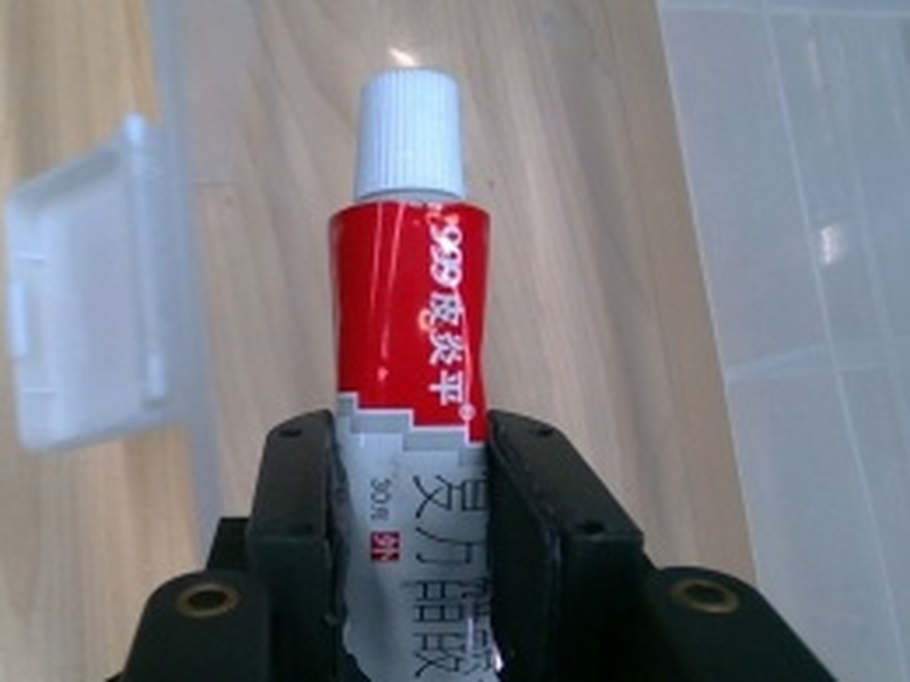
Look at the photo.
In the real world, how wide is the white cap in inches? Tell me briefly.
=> About 0.5 in, judging by the image.
